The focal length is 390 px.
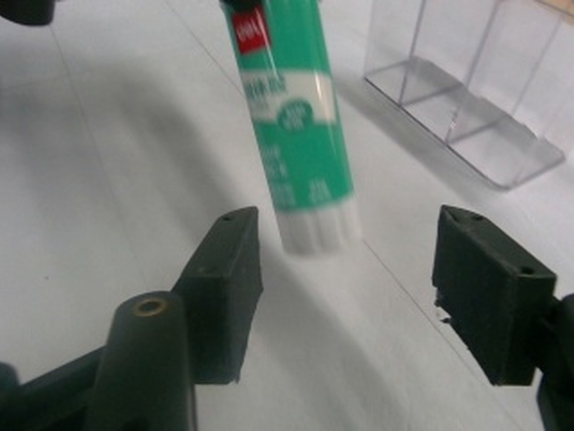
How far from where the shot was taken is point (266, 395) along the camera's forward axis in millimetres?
136

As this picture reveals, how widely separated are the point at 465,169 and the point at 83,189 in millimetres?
198

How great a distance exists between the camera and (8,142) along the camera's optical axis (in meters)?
0.221

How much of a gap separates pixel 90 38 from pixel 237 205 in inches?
8.10

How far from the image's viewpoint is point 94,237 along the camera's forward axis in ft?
0.592

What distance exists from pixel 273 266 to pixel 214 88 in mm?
142

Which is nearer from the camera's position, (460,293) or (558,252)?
(460,293)

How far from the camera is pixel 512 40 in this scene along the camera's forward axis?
0.160 m

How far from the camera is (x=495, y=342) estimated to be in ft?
0.243

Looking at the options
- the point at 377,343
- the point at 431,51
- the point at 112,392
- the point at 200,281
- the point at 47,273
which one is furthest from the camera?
the point at 431,51

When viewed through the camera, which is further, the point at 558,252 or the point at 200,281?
the point at 558,252

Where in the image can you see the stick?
(296, 135)

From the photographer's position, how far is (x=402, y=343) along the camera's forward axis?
146mm

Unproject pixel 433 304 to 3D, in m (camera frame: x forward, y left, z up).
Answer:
(0.156, -0.060, -0.036)

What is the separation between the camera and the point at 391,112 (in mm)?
240

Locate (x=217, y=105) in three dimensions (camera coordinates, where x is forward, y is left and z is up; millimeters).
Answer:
(245, 42, 68)

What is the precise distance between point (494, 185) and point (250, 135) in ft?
0.447

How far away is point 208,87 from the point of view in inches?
10.13
